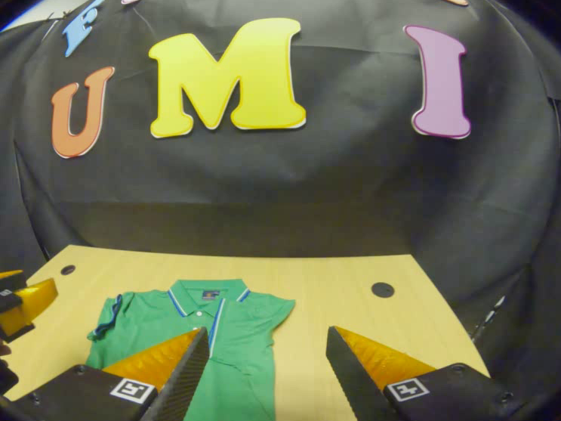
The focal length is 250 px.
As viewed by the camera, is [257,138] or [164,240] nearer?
[257,138]

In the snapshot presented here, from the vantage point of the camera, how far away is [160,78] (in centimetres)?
41.9

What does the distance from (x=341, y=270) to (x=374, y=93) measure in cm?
44.7

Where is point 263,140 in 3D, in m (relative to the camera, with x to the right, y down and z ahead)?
(-0.033, -0.156, 0.461)

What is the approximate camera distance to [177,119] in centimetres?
45.3

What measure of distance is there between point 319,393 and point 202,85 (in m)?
0.646

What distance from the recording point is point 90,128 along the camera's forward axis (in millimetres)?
469

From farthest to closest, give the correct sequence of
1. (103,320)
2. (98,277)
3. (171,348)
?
(98,277), (103,320), (171,348)

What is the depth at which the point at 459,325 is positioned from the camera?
0.329m

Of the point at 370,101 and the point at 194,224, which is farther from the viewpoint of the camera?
the point at 194,224

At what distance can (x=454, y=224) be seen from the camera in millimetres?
489

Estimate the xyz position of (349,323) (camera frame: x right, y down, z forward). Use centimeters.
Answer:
(12.8, 22.9, 38.3)

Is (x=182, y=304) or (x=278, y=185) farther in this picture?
(x=278, y=185)

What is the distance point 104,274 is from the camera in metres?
0.486

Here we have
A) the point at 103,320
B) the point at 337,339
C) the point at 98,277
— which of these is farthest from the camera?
the point at 98,277

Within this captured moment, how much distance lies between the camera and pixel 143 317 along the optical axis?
0.367 meters

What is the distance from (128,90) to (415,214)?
2.515 ft

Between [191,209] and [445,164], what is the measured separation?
58.4cm

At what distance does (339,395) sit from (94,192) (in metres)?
0.760

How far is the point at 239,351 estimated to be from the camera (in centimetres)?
31.5

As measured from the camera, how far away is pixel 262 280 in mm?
516

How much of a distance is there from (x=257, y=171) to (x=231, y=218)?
140 mm

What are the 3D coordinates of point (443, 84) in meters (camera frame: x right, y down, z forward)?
(0.334, -0.298, 0.343)
